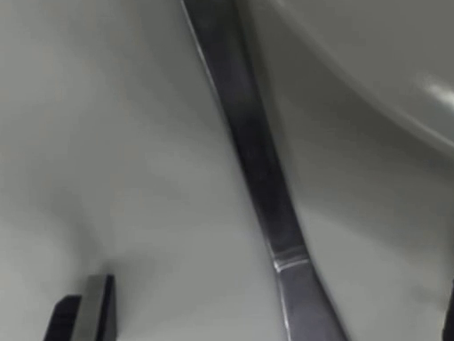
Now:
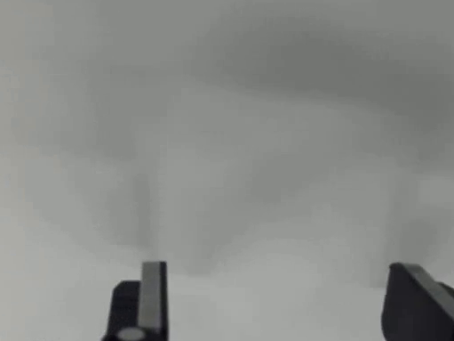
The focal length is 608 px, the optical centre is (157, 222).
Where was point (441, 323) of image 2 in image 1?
on the gripper
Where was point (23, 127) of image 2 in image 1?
out of view
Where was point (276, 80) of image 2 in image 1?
out of view
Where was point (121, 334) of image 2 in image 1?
on the gripper
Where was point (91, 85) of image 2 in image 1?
out of view
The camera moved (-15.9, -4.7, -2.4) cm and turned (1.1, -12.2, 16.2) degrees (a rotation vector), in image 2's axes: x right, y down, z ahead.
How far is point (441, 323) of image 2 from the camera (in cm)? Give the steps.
In image 1: it moves with the camera, so can't triangulate
Estimated depth ≈ 13.4 cm
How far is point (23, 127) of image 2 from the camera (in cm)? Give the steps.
In image 1: out of view, so can't triangulate
Estimated depth ≈ 16.9 cm
